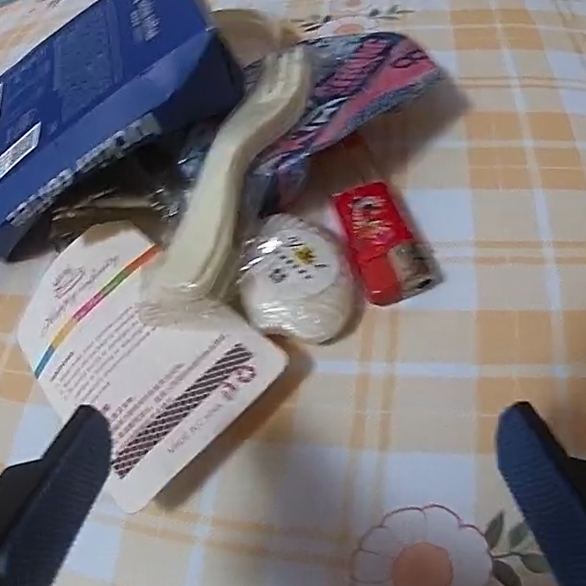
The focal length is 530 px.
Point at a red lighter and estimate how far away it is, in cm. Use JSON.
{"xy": [382, 243], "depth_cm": 17.9}
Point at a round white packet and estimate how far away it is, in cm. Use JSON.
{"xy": [299, 276], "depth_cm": 17.2}
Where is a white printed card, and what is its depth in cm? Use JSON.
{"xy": [148, 355], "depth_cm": 16.6}
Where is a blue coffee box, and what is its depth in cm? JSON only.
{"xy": [97, 96], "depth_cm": 19.6}
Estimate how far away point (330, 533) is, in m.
0.14
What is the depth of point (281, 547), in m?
0.14
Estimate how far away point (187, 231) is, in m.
0.17
